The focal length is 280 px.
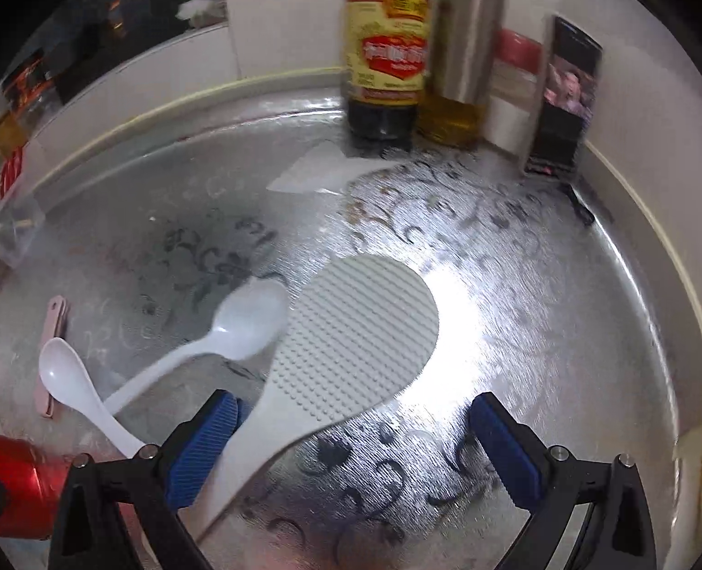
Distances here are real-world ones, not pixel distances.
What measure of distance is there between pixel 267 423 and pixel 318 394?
26 millimetres

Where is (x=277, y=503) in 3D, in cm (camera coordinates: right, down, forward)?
(-3.1, 9.0, 8.8)

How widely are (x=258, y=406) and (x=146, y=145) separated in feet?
1.017

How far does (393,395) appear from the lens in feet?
0.374

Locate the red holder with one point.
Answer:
(17, 486)

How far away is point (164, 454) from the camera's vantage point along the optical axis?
59 millimetres

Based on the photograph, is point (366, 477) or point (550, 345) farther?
point (550, 345)

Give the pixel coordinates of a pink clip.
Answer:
(54,319)

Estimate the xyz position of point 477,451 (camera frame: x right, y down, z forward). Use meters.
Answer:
(0.056, 0.073, 0.099)

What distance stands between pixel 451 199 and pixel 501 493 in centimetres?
18.1

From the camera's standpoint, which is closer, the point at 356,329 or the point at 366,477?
the point at 366,477

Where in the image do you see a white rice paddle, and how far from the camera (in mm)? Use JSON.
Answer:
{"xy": [347, 349], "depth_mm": 125}

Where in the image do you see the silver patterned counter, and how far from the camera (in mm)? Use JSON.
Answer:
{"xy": [553, 308], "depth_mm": 137}

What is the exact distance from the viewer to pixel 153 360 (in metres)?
0.119

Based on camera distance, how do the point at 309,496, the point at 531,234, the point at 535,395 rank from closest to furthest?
the point at 309,496
the point at 535,395
the point at 531,234

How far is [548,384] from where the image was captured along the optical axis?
0.113 meters

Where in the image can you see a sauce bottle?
[388, 65]

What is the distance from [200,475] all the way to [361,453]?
0.214ft

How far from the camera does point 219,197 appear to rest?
183 millimetres

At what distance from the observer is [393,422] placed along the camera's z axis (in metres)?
0.108

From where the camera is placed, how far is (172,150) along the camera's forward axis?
9.16 inches

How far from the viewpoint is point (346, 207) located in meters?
0.174
